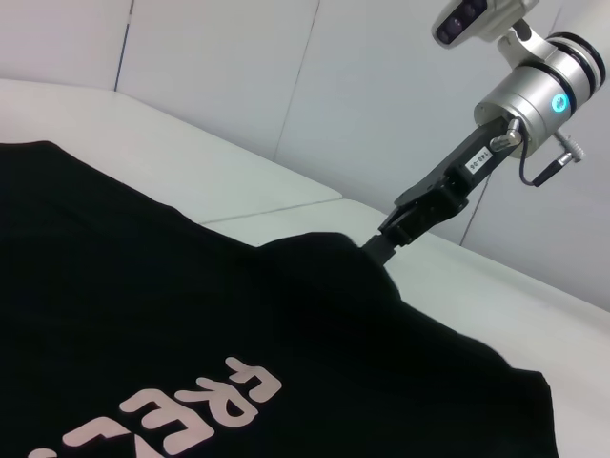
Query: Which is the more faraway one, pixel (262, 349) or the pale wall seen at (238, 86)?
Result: Between pixel (262, 349) and the pale wall seen at (238, 86), the object deeper in the scene is the pale wall seen at (238, 86).
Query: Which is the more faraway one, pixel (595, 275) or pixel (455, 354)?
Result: Between pixel (595, 275) and pixel (455, 354), the object deeper in the scene is pixel (595, 275).
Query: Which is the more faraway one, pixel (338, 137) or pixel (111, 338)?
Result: Between pixel (338, 137) and pixel (111, 338), the object deeper in the scene is pixel (338, 137).
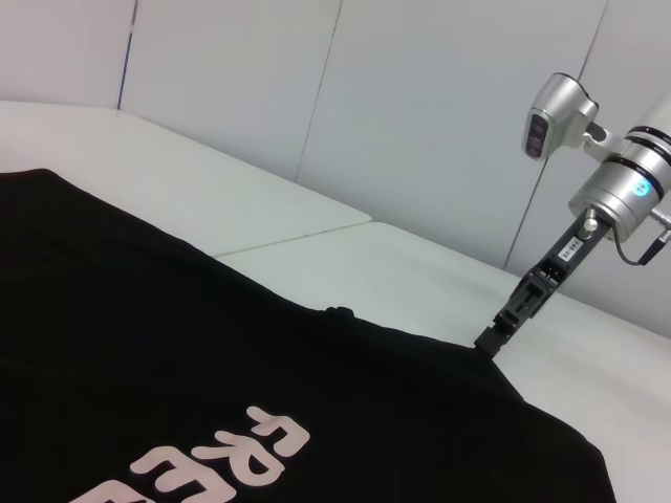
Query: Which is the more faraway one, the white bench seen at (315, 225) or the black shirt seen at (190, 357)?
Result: Between the white bench seen at (315, 225) and the black shirt seen at (190, 357), the object deeper in the scene is the white bench.
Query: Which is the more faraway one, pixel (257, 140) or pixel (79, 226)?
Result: Between pixel (257, 140) and pixel (79, 226), the object deeper in the scene is pixel (257, 140).
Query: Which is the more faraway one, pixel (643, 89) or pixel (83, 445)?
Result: Between pixel (643, 89) and pixel (83, 445), the object deeper in the scene is pixel (643, 89).
